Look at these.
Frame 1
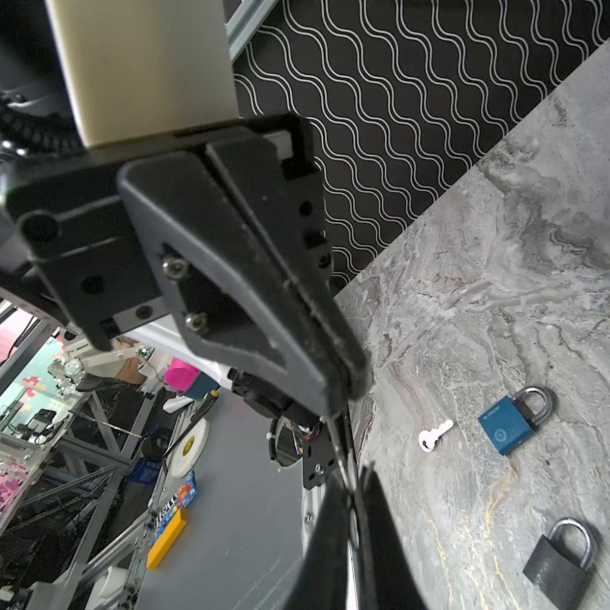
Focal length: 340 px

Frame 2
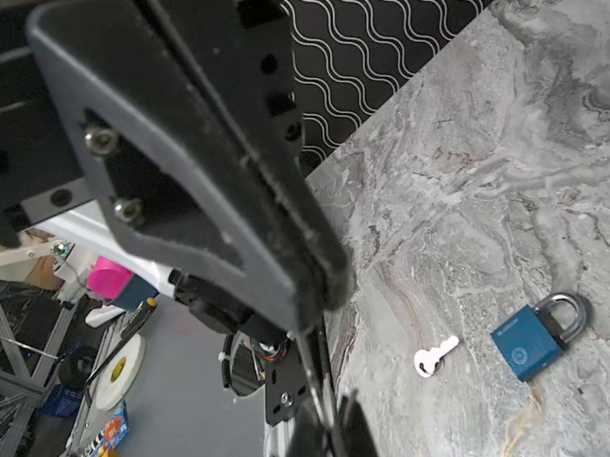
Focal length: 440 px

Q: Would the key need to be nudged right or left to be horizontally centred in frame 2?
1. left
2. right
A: 1
